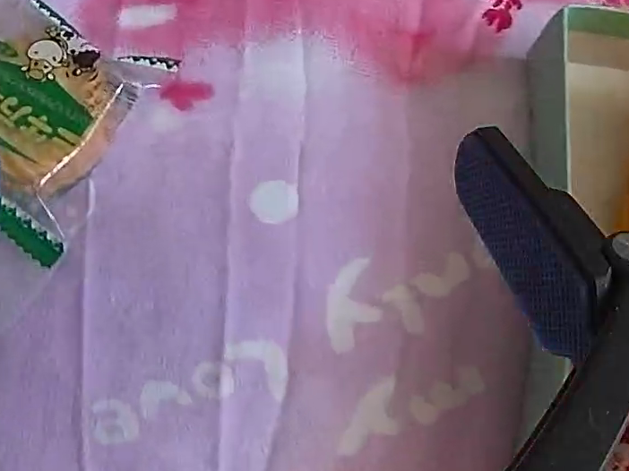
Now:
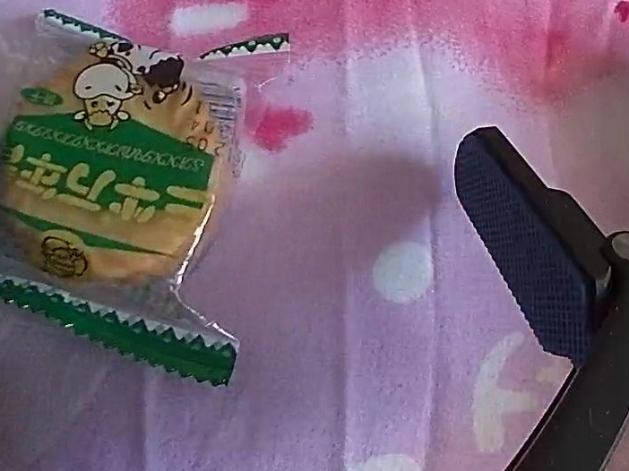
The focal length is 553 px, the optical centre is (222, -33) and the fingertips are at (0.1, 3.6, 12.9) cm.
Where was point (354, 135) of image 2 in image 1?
[244, 103]
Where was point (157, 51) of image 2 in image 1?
[88, 42]
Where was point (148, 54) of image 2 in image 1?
[81, 43]
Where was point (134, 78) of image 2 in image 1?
[66, 55]
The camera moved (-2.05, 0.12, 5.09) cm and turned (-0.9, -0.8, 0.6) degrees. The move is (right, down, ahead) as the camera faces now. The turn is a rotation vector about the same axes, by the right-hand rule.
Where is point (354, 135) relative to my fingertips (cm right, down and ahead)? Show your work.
In image 1: (244, 103)
Lens distortion: small
Without the rotation = (244, 103) rotated by (0.9, 0.8, -0.6) degrees = (253, 94)
Shift in x = 253 - 354 = -101 px
Pixels from centre = 253 - 222 = 31 px
Depth = (focal length · move right - pixels from centre · move ahead) / shift = (553 · (-2.05) - 31 · 5.09) / (-101) = (-1133.65 - 157.79) / (-101) = -1291.44 / (-101) = 12.8 cm
Right of the camera ≈ 3.2 cm
Down from the camera ≈ 4.1 cm
Offset = (right, down, depth) - fingertips = (3.2, 4.1, 12.8) - (0.1, 3.6, 12.9) = (3.1, 0.5, -0.1) cm
Is that point where the fingertips would close? maybe
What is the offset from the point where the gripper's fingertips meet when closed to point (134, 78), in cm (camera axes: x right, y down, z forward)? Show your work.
In image 1: (66, 55)
Lens distortion: too large to triangulate
Depth ≈ 11.0 cm
Right of the camera = (x - centre x) · depth / focal length = (134 - 222) · 11.0 / 553 = -1.8 cm
Down from the camera = (y - centre y) · depth / focal length = (78 - (-33)) · 11.0 / 553 = 2.2 cm
Offset = (right, down, depth) - fingertips = (-1.8, 2.2, 11.0) - (0.1, 3.6, 12.9) = (-1.9, -1.4, -1.9) cm
Is that point where the fingertips would close? no
